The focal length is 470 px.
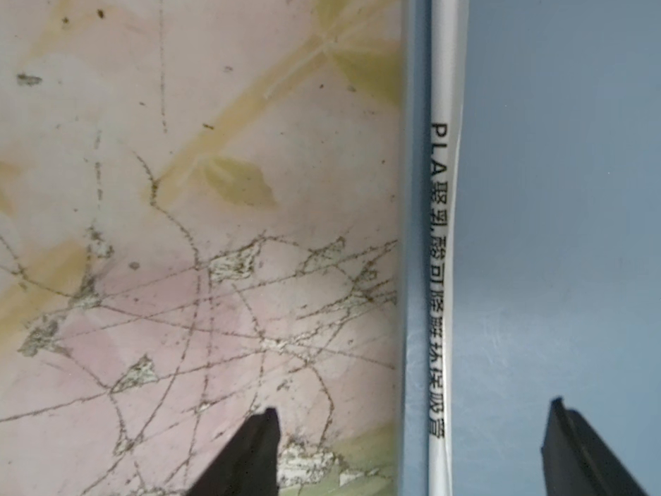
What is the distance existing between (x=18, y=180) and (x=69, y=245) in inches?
0.76

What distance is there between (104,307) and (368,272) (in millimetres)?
72

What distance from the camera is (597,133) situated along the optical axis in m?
0.133

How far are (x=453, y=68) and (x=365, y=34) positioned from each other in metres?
0.026

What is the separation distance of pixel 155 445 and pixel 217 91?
9.5cm

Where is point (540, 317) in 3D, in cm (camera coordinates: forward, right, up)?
(14.6, 6.8, -2.1)

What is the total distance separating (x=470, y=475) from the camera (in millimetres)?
158

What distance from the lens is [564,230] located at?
140mm

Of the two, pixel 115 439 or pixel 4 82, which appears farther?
pixel 115 439

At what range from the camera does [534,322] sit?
14.7cm

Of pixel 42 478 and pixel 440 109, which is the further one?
pixel 42 478

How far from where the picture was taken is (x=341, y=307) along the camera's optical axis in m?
0.147

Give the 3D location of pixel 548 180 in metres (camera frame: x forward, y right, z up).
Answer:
(0.136, 0.068, 0.019)

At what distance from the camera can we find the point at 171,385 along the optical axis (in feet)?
0.494

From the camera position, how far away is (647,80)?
13.0 cm

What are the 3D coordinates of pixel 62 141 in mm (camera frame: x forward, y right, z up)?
(134, -67, 27)

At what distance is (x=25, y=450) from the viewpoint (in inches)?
6.02

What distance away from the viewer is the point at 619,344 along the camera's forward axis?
15.1 cm

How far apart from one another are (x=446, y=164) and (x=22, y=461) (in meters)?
0.137

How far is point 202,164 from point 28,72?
46mm
